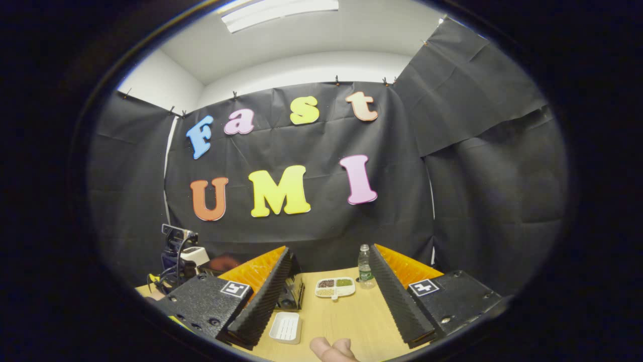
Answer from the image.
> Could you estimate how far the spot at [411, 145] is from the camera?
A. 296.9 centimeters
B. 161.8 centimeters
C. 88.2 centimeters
C
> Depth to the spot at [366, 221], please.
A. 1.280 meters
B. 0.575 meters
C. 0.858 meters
C
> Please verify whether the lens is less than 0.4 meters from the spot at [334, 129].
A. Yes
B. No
B
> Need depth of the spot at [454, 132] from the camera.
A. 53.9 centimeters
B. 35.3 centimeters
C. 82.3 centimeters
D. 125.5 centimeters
A
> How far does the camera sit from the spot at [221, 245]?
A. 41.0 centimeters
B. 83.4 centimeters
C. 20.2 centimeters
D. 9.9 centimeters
B
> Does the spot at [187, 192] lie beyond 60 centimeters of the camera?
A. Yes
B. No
A
